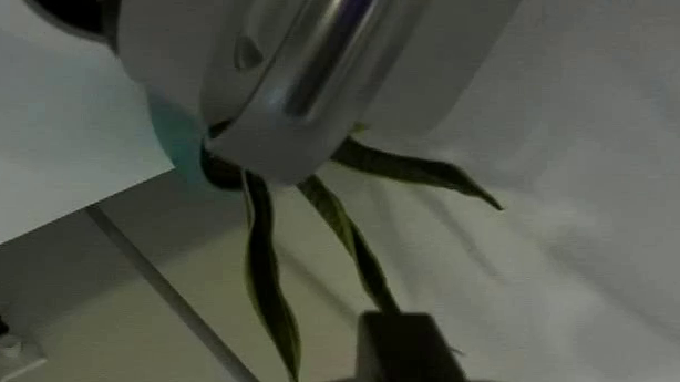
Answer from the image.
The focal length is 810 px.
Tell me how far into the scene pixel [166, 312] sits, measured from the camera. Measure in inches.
Around 46.1in.
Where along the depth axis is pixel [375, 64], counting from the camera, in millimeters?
Its depth is about 214mm.
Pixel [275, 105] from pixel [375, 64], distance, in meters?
Around 0.029m, point to point.
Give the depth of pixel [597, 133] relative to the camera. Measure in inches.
Its depth is about 31.2in.
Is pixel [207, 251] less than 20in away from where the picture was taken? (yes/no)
no
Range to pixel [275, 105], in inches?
That's 8.7in.
